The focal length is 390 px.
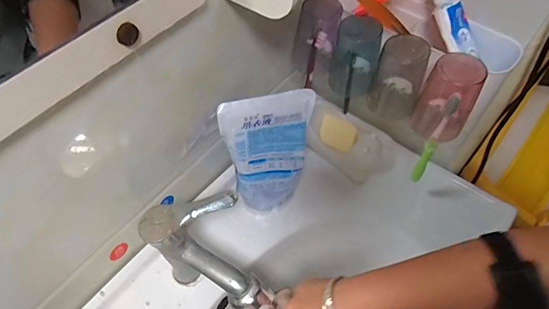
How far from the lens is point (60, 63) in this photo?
319 mm

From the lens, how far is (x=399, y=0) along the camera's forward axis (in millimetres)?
546

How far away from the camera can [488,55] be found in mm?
505

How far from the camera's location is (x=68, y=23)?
25.74 inches

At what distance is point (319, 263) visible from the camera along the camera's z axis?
2.156 ft

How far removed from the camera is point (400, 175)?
0.69 meters

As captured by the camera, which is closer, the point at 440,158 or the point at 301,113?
the point at 301,113

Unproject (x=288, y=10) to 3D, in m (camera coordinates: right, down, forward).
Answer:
(0.013, -0.144, 0.397)

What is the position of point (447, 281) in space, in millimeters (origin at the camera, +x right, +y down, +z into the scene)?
(164, 121, 375)

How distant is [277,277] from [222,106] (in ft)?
1.04

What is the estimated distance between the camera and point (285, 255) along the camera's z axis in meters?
0.66

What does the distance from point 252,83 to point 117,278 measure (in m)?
0.34

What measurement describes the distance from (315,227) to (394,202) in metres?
0.14

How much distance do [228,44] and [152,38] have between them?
0.484 feet

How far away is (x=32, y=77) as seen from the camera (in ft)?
1.00

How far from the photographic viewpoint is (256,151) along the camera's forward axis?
0.54 meters

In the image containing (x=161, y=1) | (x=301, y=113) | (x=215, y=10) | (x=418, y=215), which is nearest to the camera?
(x=161, y=1)

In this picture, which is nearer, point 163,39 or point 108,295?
point 163,39

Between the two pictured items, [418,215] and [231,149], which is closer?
[231,149]

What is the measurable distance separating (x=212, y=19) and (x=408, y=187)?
1.399 ft

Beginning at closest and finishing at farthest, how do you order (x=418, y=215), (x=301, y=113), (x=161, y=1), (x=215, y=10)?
(x=161, y=1)
(x=215, y=10)
(x=301, y=113)
(x=418, y=215)

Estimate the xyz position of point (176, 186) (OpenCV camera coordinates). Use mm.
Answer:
(-146, 47, 570)

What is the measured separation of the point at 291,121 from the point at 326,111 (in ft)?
0.56
